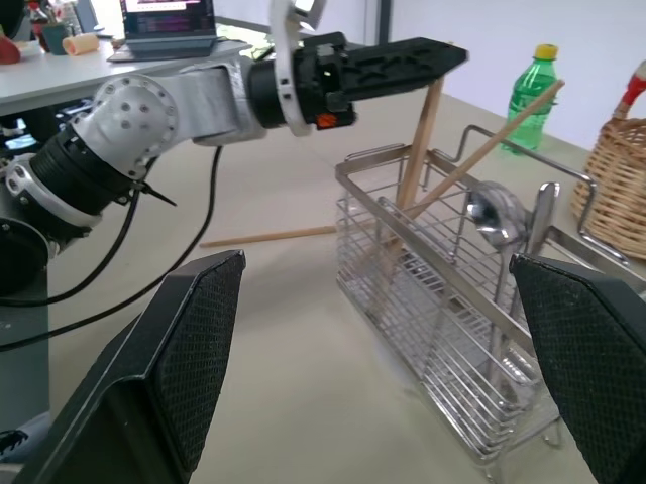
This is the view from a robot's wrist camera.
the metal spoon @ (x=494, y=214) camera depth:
23.4 cm
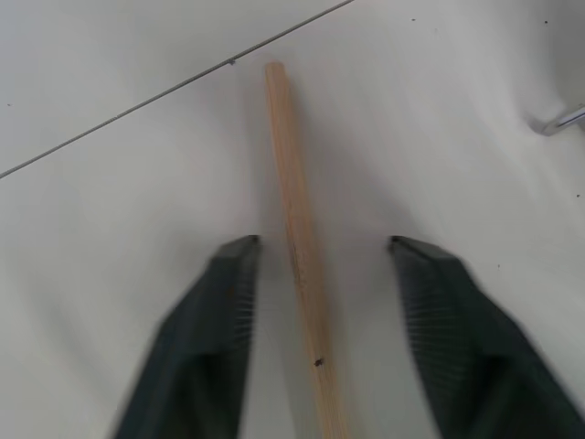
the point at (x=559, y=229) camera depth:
9.8 cm
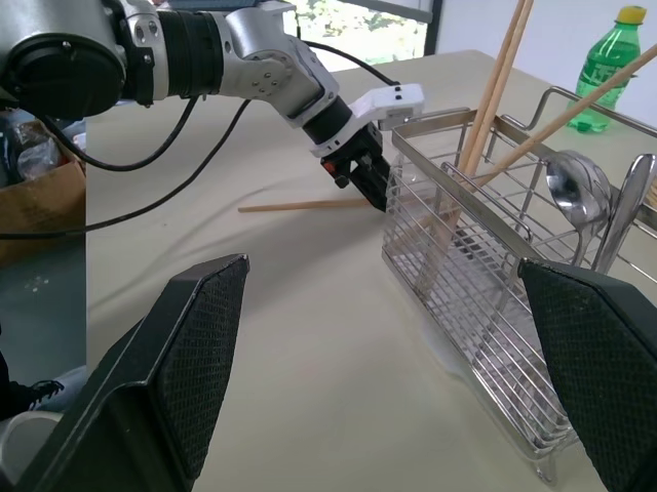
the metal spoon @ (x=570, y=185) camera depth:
21.5 cm
